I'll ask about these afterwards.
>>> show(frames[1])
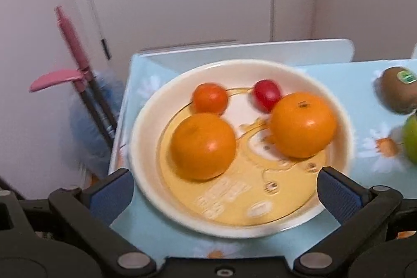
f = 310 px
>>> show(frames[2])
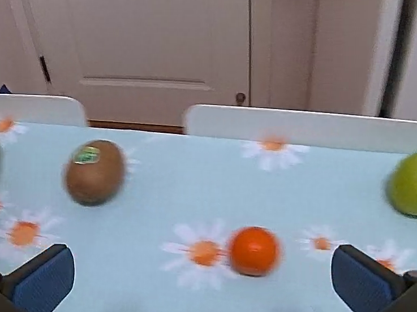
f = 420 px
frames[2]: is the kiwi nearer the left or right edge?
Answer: left
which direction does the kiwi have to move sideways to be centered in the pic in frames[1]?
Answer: left
